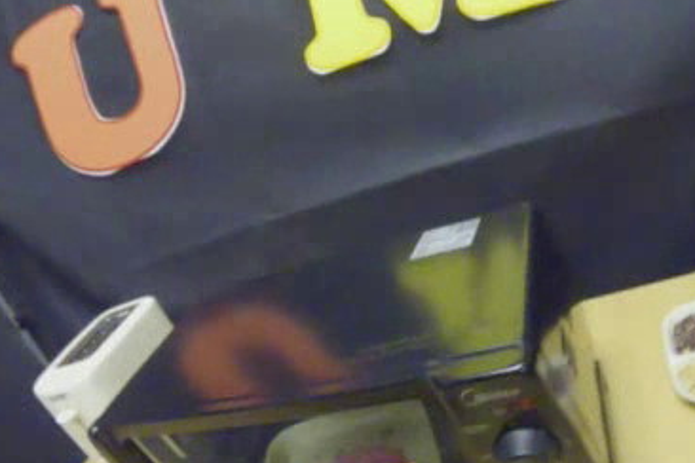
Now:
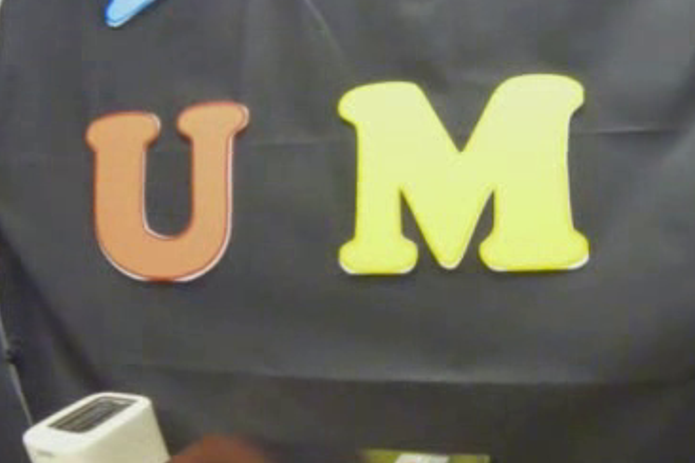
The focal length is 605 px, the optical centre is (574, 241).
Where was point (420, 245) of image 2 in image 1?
[391, 19]
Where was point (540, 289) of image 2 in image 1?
[535, 28]
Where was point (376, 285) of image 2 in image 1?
[355, 78]
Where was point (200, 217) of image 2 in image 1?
[149, 81]
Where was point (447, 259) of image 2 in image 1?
[424, 23]
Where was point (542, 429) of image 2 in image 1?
[581, 183]
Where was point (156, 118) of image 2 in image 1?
[76, 7]
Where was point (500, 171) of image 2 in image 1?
out of view
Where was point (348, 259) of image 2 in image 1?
[316, 59]
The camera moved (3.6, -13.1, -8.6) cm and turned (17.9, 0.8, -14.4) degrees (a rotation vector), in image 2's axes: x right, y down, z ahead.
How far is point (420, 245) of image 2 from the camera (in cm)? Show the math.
Match in image 1: (391, 19)
Lens distortion: too large to triangulate
Depth by eye ≈ 79.0 cm
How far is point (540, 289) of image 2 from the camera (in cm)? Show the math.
Match in image 1: (535, 28)
Lens distortion: too large to triangulate
Depth by eye ≈ 77.8 cm
